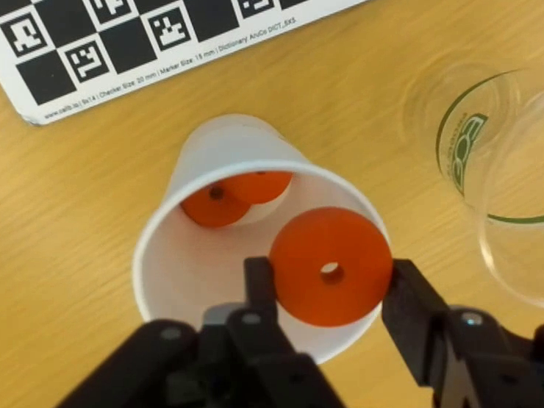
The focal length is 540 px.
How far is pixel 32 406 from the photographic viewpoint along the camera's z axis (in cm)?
32.8

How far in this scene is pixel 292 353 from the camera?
0.107 metres

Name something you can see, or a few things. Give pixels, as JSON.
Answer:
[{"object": "white cup", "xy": [231, 146]}, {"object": "orange ring", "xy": [329, 235]}]

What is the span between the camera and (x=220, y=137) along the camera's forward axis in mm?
220

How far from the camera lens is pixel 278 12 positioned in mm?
246

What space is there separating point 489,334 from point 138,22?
0.190m

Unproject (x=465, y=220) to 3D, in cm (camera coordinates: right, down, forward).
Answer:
(11.1, 1.0, 32.1)

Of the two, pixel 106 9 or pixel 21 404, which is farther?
pixel 21 404

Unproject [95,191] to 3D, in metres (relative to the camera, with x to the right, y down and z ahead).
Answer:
(-0.092, -0.007, 0.275)

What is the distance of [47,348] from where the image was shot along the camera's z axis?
311 mm

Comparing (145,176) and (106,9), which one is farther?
(145,176)

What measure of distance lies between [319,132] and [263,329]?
176 mm

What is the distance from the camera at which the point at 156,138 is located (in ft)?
0.882

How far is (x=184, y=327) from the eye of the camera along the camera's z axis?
11.9 cm

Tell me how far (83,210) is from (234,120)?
0.095 meters

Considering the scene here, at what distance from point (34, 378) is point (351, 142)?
0.772 feet

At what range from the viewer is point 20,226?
0.907ft

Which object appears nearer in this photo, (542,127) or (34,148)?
(34,148)
